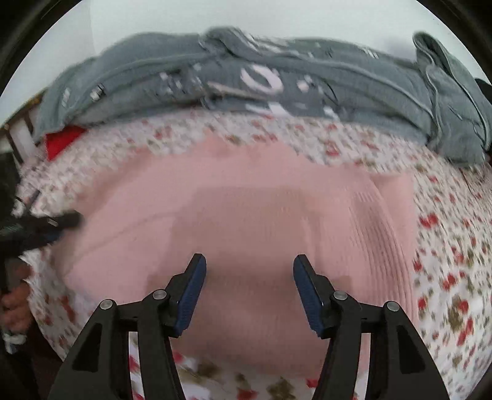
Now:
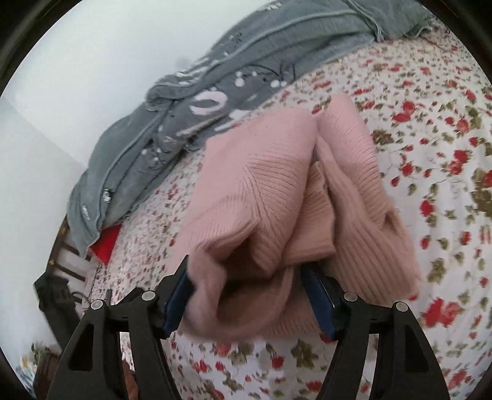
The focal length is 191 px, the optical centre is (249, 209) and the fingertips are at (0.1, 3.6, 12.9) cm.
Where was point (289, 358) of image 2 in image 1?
[263, 394]
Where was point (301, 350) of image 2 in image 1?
[279, 388]
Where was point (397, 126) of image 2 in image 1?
[420, 227]
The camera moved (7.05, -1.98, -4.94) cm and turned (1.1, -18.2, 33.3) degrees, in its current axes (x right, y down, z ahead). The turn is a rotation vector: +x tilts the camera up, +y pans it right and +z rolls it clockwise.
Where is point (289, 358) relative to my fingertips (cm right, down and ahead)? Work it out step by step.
Match in image 1: (263, 394)
Lens distortion: too large to triangulate
Depth by eye ≈ 11.4 cm
Right of the camera ≈ 3.2 cm
Down from the camera ≈ 11.7 cm
From the fingertips = (right, down, depth) − fingertips = (3.2, 11.7, 11.4) − (0.1, 3.6, 12.9) = (3.1, 8.1, -1.5) cm
Between the fingers? no
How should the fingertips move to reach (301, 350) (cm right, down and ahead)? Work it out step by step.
Match in image 1: (279, 388)
Lens distortion: too large to triangulate
Depth by eye ≈ 11.2 cm
Right of the camera ≈ 4.0 cm
Down from the camera ≈ 10.7 cm
From the fingertips = (right, down, depth) − fingertips = (4.0, 10.7, 11.2) − (0.1, 3.6, 12.9) = (3.9, 7.1, -1.7) cm
Between the fingers? no
